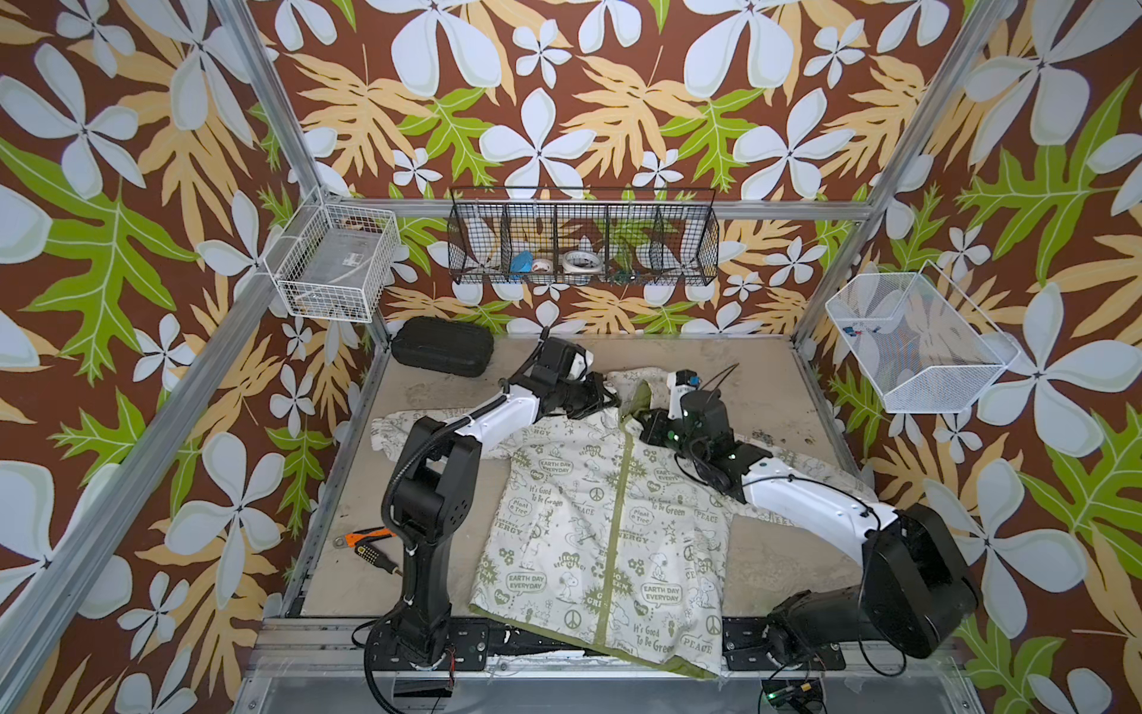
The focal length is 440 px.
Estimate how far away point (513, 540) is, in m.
0.872
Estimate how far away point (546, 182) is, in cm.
92.4
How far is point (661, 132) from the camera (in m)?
0.846
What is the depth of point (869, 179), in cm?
92.6
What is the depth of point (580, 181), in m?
0.923
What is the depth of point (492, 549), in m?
0.848
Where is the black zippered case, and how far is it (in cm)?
(462, 349), 113.5 cm
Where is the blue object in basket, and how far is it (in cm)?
(521, 262), 94.6 cm
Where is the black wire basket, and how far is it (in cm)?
(670, 236), 99.4 cm
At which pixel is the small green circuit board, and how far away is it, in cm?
(783, 695), 75.1 cm
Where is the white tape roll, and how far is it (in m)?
(573, 261), 1.001 m
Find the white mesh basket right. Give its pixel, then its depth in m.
(924, 347), 0.828 m
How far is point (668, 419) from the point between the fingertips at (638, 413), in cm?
10.3
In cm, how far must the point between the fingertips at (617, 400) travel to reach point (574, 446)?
15.7
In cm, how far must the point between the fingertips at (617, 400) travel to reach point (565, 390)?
16.1
